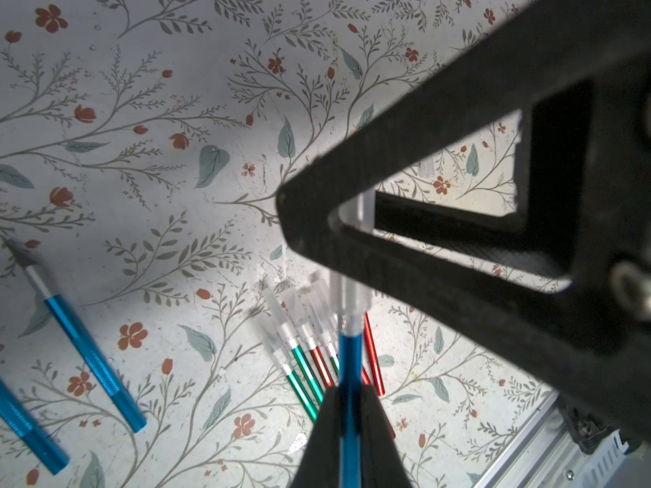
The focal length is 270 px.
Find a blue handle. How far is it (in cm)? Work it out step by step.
Location: (70, 322)
Opposite edges: (52, 296), (141, 428)
Apparent size = √((141 − 52)² + (428 − 296)²) = 159 px
Real size ≈ 9.3 cm
Distance = focal length × real size / apparent size = 270 × 9.3 / 159 = 15.8 cm
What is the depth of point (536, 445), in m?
0.29
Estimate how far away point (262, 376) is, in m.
0.20
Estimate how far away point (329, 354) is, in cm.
22.0
